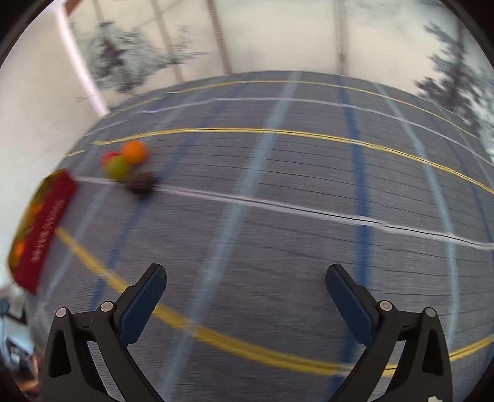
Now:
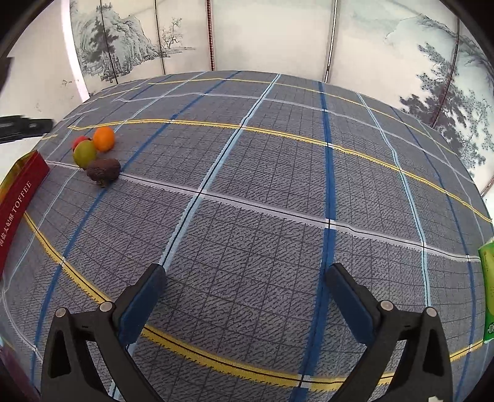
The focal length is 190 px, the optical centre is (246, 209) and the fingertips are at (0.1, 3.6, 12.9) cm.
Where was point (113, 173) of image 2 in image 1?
[149, 186]
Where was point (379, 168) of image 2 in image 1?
[404, 161]
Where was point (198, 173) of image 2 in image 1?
[234, 180]
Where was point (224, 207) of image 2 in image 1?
[263, 212]
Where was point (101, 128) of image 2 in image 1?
[128, 141]
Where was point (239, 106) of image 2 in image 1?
[264, 109]
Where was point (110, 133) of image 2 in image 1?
[139, 146]
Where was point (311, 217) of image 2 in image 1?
[345, 215]
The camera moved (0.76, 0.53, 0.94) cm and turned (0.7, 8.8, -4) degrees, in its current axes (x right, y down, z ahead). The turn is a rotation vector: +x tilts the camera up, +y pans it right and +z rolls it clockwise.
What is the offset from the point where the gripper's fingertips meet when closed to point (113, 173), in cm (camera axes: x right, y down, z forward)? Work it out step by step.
In image 1: (149, 186)
Lens distortion: too large to triangulate
Depth ~ 15.3 cm
Right of the camera ~ -13.2 cm
Down from the camera ~ -3.6 cm
Offset = (right, down, depth) - fingertips = (-13.2, -3.6, 15.3) - (0.1, 3.6, 12.9) = (-13.3, -7.2, 2.4) cm
Would closing now pinch that exact spot? no
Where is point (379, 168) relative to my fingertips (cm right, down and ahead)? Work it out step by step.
In image 1: (404, 161)
Lens distortion: too large to triangulate
Depth ~ 17.3 cm
Right of the camera ~ 15.1 cm
Down from the camera ~ -4.6 cm
Offset = (right, down, depth) - fingertips = (15.1, -4.6, 17.3) - (0.1, 3.6, 12.9) = (15.0, -8.2, 4.4) cm
Would closing now pinch that exact spot? no
